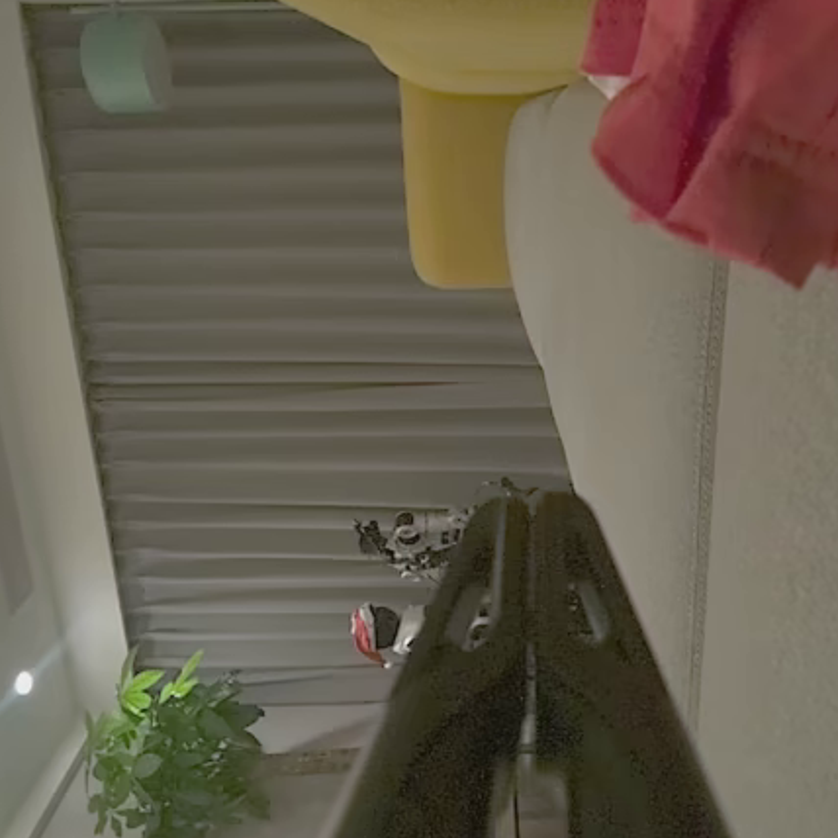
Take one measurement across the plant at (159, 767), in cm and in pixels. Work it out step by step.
Real size ≈ 66.3 cm
Opposite edges: (97, 818), (242, 701)
Size in the image = √((242 - 97)² + (818 - 701)²) = 186 px
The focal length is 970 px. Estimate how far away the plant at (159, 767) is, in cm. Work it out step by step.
Depth = focal length × real size / size in the image = 970 × 66.3 / 186 = 345.8 cm
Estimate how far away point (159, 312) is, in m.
3.904
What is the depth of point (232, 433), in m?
4.080
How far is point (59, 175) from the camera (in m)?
3.719
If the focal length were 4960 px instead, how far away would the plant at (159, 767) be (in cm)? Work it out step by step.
Depth = focal length × real size / size in the image = 4960 × 66.3 / 186 = 1768.0 cm
